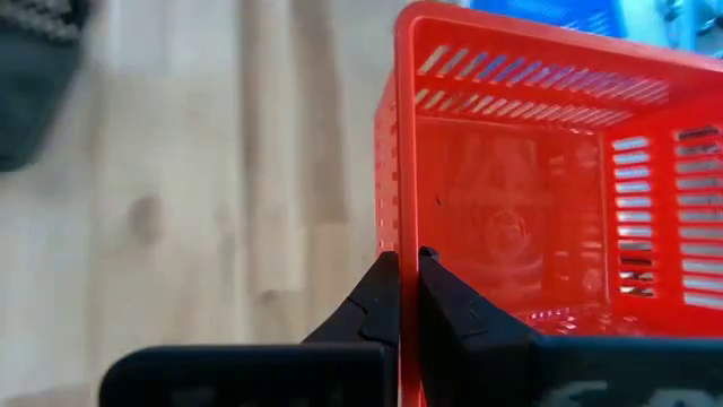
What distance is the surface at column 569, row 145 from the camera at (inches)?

~8.1 in

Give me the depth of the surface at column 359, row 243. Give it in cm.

~31.5 cm

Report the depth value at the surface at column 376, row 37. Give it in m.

~0.358 m

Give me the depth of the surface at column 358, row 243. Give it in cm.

~31.4 cm

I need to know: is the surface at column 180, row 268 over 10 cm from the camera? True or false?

True

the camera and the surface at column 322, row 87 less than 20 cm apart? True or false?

False

